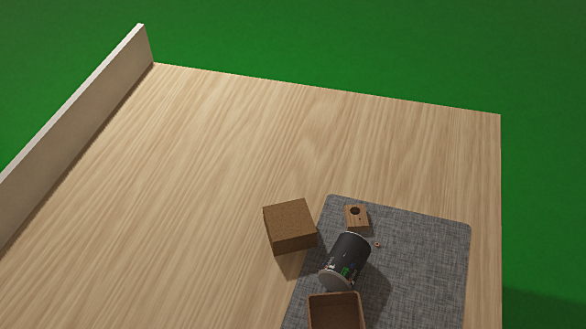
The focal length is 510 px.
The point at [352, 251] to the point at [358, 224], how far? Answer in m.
Roughly 0.125 m.
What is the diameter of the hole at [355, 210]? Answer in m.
Roughly 0.023 m.
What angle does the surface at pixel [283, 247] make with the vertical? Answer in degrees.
Roughly 0 degrees.
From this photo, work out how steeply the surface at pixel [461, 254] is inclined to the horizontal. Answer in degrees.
Roughly 0 degrees.
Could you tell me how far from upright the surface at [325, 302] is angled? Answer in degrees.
Roughly 2 degrees.
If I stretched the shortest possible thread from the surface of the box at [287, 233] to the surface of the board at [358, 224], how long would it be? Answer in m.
Roughly 0.076 m.
